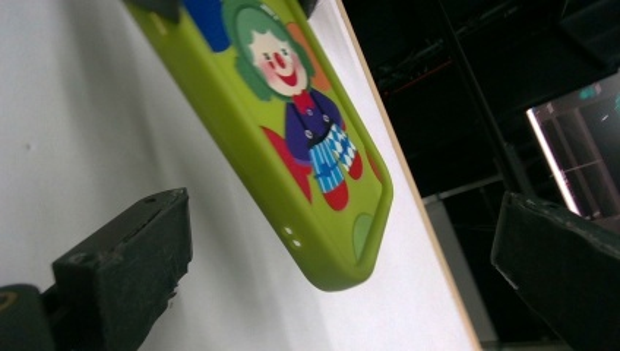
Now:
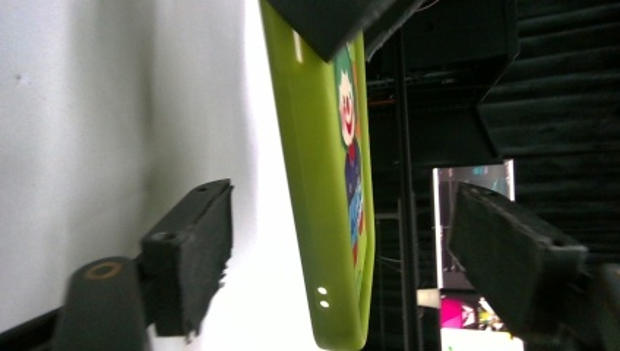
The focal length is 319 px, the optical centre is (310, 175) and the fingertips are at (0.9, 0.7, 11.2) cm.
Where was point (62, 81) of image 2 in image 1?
[64, 139]
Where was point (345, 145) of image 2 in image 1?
[282, 95]
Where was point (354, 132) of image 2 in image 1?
[308, 84]
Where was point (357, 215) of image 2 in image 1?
[339, 160]
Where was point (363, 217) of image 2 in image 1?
[362, 162]
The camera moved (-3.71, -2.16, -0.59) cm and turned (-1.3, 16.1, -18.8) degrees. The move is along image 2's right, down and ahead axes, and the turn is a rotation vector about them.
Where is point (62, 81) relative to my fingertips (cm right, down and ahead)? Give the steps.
Same point in image 1: (64, 139)
Lens distortion: small
Without the rotation = (64, 139) rotated by (1.3, -16.1, 18.8) degrees = (-86, -2)
Shift in x = -86 - 62 = -148 px
Pixels from centre = -86 - 310 = -396 px
Depth = (focal length * move right - pixels from centre * move ahead) / shift = (319 * (-3.71) - (-396) * (-0.59)) / (-148) = (-1183.49 - 233.64) / (-148) = -1417.13 / (-148) = 9.6 cm
Right of the camera = (x - centre x) * depth / focal length = (62 - 310) * 9.6 / 319 = -7.5 cm
Down from the camera = (y - centre y) * depth / focal length = (81 - 175) * 9.6 / 319 = -2.8 cm
From the fingertips = (right, down, depth) - fingertips = (-7.5, -2.8, 9.6) - (0.9, 0.7, 11.2) = (-8.4, -3.5, -1.6) cm
Between the fingers? no
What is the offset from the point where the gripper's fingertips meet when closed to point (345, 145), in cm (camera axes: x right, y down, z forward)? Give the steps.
Same point in image 1: (282, 95)
Lens distortion: small
Without the rotation = (282, 95) rotated by (1.3, -16.1, 18.8) degrees = (219, 62)
Shift in x = 219 - 345 = -126 px
Pixels from centre = 219 - 310 = -91 px
Depth = (focal length * move right - pixels from centre * move ahead) / shift = (319 * (-3.71) - (-91) * (-0.59)) / (-126) = (-1183.49 - 53.69) / (-126) = -1237.18 / (-126) = 9.8 cm
Right of the camera = (x - centre x) * depth / focal length = (345 - 310) * 9.8 / 319 = 1.1 cm
Down from the camera = (y - centre y) * depth / focal length = (145 - 175) * 9.8 / 319 = -0.9 cm
From the fingertips = (right, down, depth) - fingertips = (1.1, -0.9, 9.8) - (0.9, 0.7, 11.2) = (0.2, -1.6, -1.4) cm
Between the fingers? no
